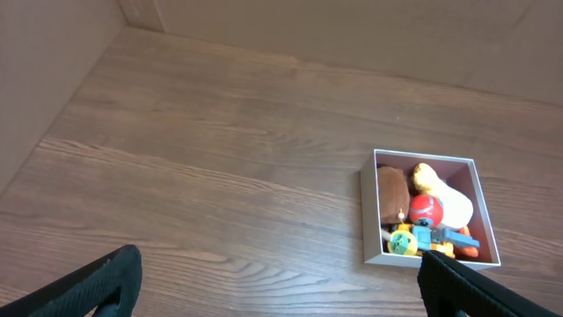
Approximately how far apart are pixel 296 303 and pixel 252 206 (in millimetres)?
191

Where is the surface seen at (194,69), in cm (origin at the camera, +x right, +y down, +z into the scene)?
(-22.5, -22.9, 72.4)

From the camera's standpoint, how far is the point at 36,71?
558mm

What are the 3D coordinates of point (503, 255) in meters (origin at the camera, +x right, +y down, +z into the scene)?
(0.425, 0.186, 0.545)

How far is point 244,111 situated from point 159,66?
25.9cm

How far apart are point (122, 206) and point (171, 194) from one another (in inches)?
3.61

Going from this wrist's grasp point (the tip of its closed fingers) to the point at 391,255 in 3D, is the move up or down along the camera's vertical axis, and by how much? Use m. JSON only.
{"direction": "down", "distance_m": 0.118}

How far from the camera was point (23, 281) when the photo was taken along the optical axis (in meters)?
0.477

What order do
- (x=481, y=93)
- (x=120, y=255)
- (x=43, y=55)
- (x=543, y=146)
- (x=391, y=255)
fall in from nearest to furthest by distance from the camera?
1. (x=120, y=255)
2. (x=391, y=255)
3. (x=43, y=55)
4. (x=543, y=146)
5. (x=481, y=93)

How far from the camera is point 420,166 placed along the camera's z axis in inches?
21.51

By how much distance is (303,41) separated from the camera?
2.357ft

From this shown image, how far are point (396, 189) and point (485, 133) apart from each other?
0.354m

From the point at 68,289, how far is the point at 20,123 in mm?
678

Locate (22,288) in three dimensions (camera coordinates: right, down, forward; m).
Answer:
(-0.434, 0.214, 0.472)

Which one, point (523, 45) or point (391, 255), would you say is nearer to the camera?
point (391, 255)

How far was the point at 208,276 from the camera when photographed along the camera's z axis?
1.635 ft

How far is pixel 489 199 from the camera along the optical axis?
0.599 metres

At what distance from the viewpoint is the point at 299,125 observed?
66.1 centimetres

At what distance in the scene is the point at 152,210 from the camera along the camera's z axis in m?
0.548

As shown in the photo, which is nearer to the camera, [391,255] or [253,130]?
[391,255]

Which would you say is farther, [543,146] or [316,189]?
[543,146]

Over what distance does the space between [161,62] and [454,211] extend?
741 millimetres

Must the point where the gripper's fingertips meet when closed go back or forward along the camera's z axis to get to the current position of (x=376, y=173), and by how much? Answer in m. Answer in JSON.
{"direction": "forward", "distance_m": 0.421}

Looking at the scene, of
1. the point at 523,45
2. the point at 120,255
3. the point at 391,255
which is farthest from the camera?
the point at 523,45

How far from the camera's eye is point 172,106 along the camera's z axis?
665 millimetres

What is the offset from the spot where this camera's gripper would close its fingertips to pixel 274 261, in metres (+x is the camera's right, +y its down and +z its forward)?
(-0.016, 0.151, 0.421)

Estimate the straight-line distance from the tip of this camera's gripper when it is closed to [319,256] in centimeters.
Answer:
45.9
